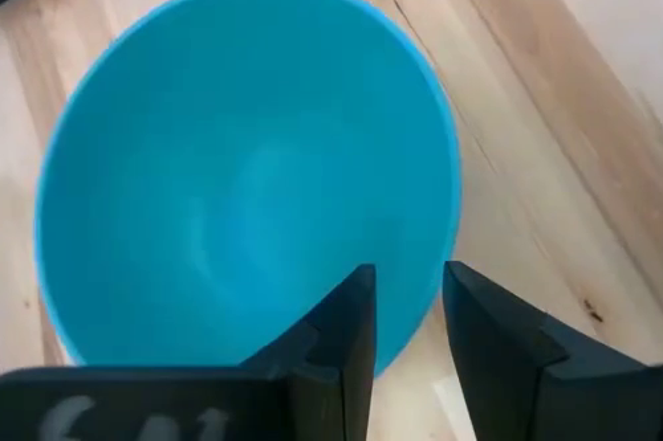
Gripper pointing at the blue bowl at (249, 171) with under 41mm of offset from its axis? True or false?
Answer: false
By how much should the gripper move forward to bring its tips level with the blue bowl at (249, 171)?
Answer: 3.8in
